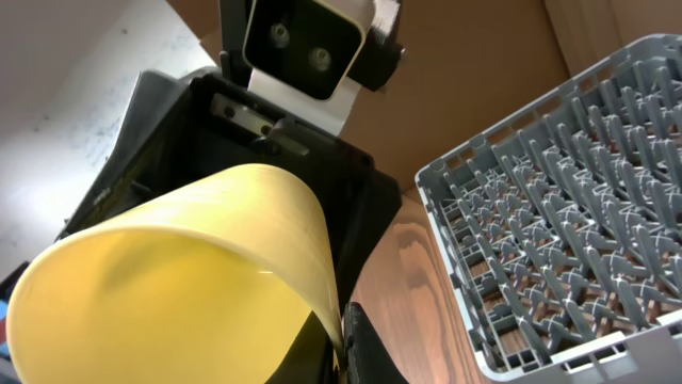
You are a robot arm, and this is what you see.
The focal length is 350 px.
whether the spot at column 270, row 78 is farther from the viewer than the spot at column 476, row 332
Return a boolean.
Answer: False
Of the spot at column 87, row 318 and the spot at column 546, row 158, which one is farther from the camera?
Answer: The spot at column 546, row 158
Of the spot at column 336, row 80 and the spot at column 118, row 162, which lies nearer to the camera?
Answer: The spot at column 118, row 162
